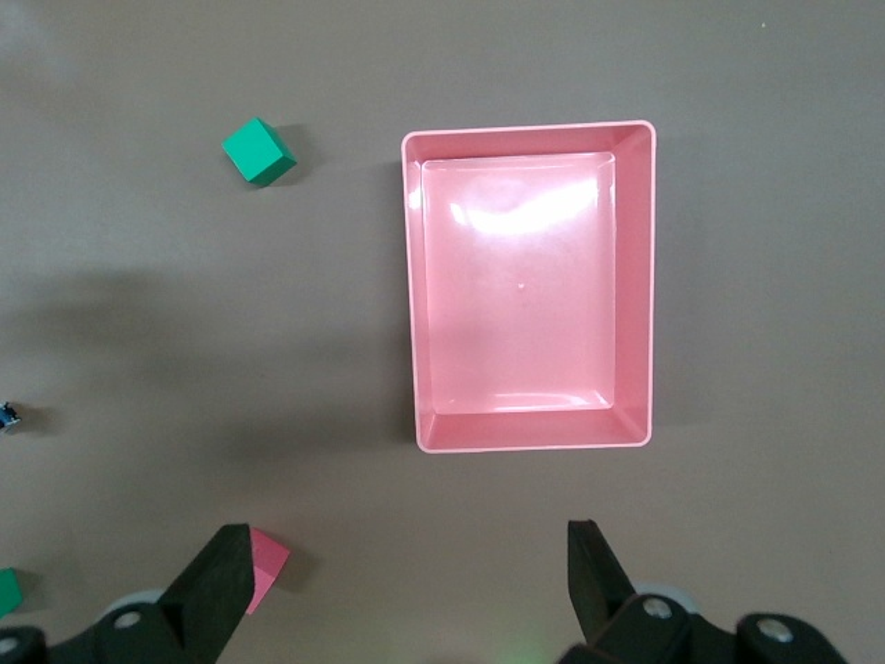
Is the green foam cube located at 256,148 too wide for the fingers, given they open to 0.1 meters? no
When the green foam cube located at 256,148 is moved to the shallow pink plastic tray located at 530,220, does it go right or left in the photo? right
